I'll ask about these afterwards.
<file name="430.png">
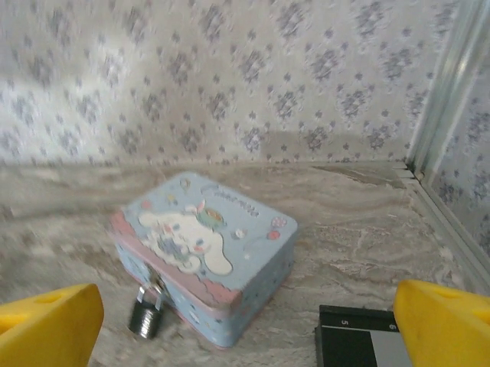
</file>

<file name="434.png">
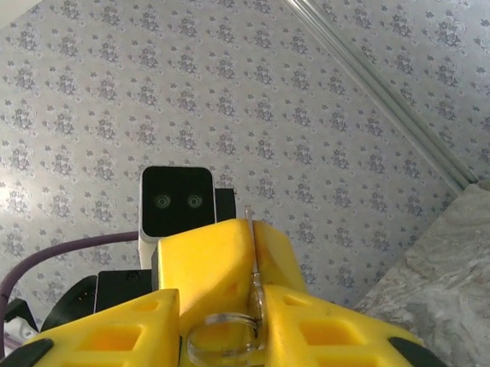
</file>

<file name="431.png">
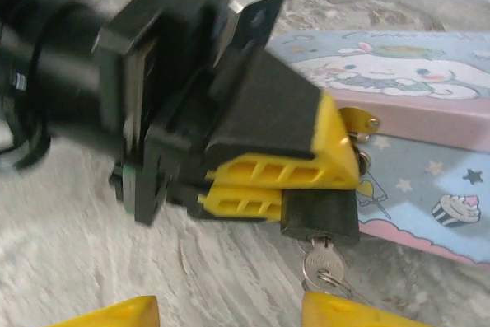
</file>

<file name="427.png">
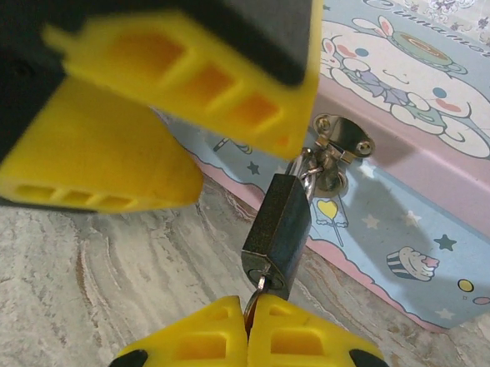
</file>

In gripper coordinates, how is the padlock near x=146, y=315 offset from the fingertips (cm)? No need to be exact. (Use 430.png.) To land the fingertips on the padlock near x=146, y=315, translate the gripper 10 cm to the left, 16 cm down and 14 cm forward.
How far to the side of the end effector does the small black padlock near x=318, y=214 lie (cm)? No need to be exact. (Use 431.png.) The sideways correction needed to align the end effector with the small black padlock near x=318, y=214 is 4 cm to the right.
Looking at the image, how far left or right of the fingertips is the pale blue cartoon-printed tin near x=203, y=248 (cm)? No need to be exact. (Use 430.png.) The arm's lateral step to align the jaws with the pale blue cartoon-printed tin near x=203, y=248 is 4 cm to the left.
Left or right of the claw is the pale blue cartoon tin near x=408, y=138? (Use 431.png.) To center on the pale blue cartoon tin near x=408, y=138, the arm must translate right.
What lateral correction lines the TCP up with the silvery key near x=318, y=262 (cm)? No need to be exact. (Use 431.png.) The left-right offset of the silvery key near x=318, y=262 with respect to the end effector is 3 cm to the right.
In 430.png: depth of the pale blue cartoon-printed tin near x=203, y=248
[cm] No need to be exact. Looking through the camera, the pale blue cartoon-printed tin near x=203, y=248 is about 29 cm away.
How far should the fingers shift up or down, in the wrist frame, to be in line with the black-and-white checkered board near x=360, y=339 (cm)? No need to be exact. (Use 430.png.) The TCP, moving up or down in the tool frame to center on the black-and-white checkered board near x=360, y=339, needs to go 15 cm down.
